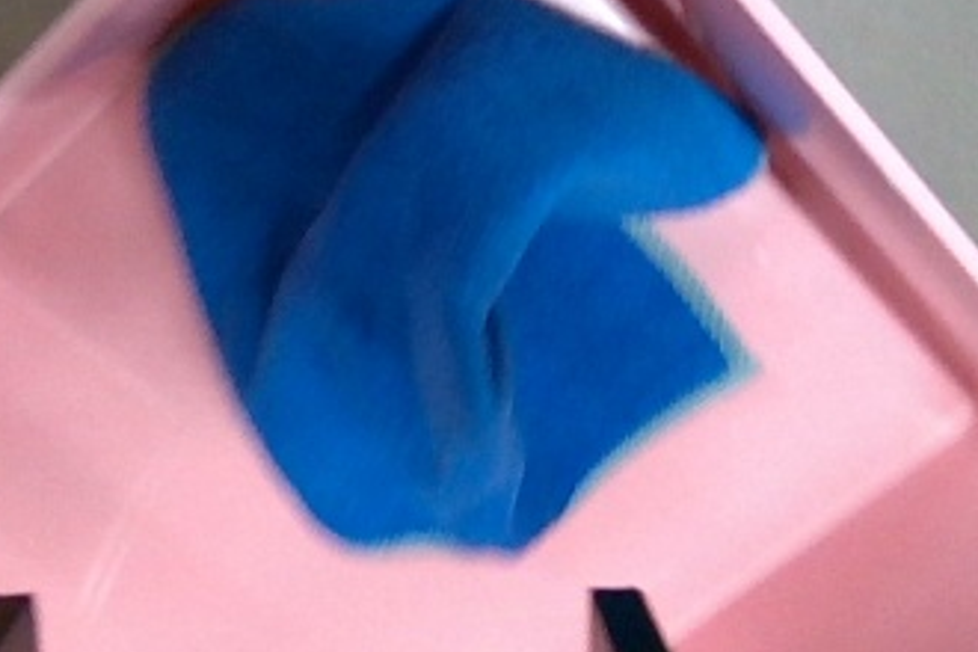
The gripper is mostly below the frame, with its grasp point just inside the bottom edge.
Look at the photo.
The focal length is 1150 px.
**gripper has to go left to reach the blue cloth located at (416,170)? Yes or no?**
No.

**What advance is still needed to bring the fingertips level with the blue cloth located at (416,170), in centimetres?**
7.8cm forward.

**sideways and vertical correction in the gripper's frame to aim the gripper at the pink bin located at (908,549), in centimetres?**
Shift 14.5cm right and 4.4cm down.

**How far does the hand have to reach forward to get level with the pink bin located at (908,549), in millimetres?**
The pink bin located at (908,549) is 125mm ahead.

